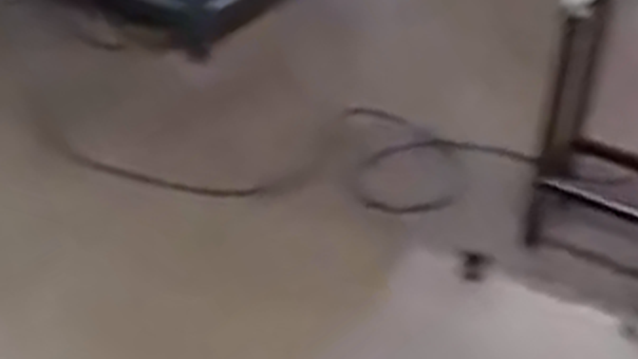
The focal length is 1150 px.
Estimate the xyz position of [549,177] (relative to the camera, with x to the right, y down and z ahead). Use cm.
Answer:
(42.6, -0.3, 210.1)

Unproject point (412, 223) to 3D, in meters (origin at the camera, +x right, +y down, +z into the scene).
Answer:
(0.178, 0.083, 2.171)

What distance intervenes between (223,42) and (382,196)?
2.642ft

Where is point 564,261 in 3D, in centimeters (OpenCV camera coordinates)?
(44.3, 14.8, 204.8)

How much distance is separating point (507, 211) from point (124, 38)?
3.029 feet

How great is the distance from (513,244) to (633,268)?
0.732 ft

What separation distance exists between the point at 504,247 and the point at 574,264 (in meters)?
0.13

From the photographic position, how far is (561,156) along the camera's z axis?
6.851ft

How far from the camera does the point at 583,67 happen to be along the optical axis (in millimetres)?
2046

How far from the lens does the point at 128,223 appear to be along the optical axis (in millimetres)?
1926

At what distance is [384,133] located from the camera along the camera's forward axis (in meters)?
2.51

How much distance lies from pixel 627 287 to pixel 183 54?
122.1 centimetres

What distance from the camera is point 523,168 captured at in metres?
2.14

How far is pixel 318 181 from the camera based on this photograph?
7.391ft

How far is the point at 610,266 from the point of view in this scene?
79.51 inches

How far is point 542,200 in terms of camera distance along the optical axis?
2.11 metres

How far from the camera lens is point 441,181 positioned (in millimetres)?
2220

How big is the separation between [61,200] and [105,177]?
3.21 inches
